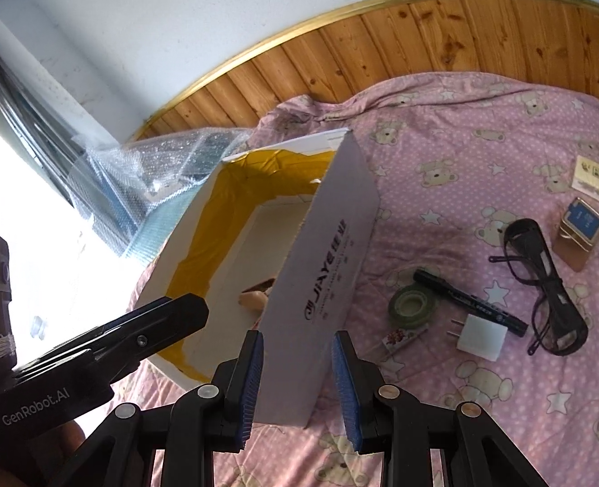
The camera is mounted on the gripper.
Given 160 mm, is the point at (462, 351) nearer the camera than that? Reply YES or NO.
NO
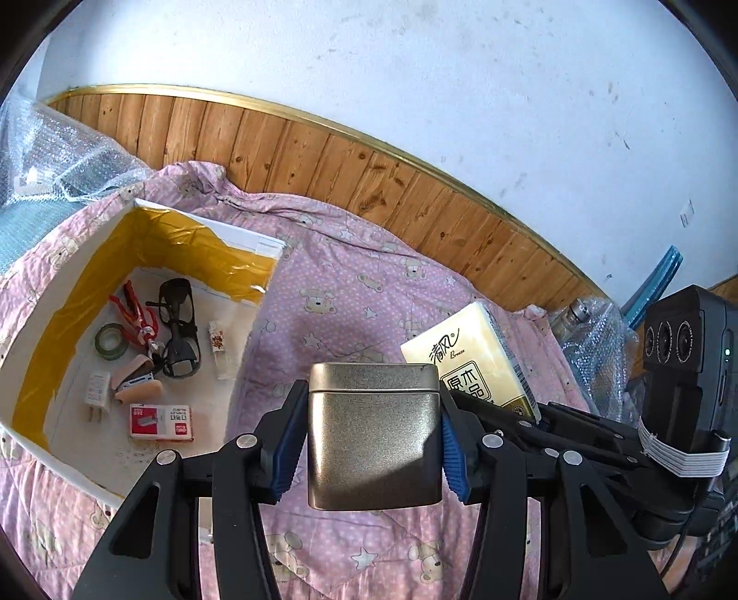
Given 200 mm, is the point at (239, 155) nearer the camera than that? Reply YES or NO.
NO
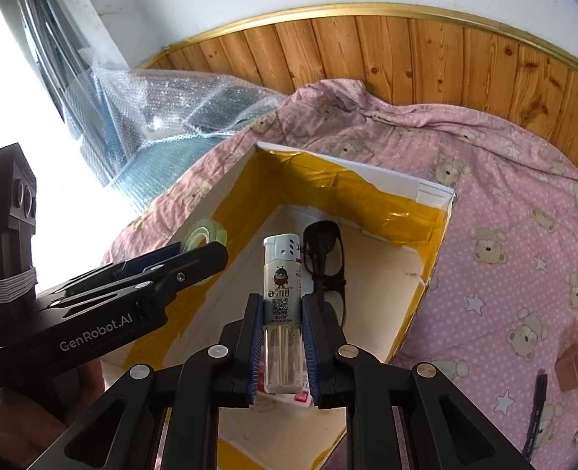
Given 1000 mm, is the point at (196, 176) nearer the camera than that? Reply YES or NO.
YES
